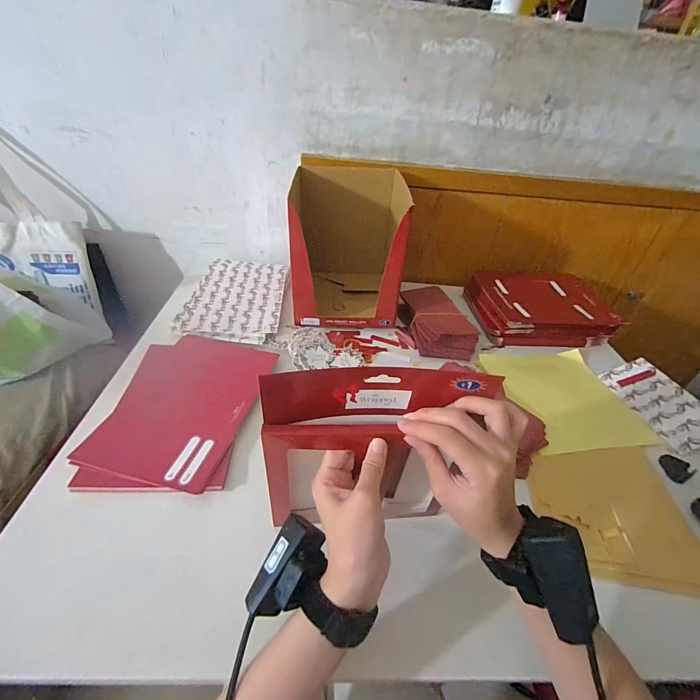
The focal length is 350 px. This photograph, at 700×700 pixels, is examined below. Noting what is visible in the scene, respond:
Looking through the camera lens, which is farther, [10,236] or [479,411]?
[10,236]

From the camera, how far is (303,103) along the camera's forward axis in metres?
0.678

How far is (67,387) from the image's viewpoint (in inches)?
27.06

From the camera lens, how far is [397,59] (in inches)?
25.27

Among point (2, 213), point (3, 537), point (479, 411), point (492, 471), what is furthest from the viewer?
point (2, 213)

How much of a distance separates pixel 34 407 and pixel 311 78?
799 mm

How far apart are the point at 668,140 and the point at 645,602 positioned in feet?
2.855

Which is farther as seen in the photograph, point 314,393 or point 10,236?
point 10,236

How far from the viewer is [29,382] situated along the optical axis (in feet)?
2.282

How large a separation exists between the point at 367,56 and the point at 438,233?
0.372m

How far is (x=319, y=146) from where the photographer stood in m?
0.721

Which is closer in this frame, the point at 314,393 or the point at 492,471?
the point at 492,471

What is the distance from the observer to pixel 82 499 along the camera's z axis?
0.392m

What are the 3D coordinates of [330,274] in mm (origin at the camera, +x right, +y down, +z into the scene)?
(-45, -174, 804)

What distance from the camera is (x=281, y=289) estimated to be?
2.488ft

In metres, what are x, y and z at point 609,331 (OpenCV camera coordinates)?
(0.521, -0.037, 0.699)

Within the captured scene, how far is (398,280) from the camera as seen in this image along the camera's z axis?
0.635 meters

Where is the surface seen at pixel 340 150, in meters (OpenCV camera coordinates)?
(-0.020, -0.417, 0.730)

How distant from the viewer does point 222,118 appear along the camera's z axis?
702mm

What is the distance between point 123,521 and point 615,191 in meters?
1.083

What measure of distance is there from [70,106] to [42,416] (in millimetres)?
606

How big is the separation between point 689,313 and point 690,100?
0.699 metres

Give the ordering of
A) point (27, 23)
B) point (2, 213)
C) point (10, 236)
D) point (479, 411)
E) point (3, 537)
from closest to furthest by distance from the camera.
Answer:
point (479, 411) → point (3, 537) → point (27, 23) → point (10, 236) → point (2, 213)
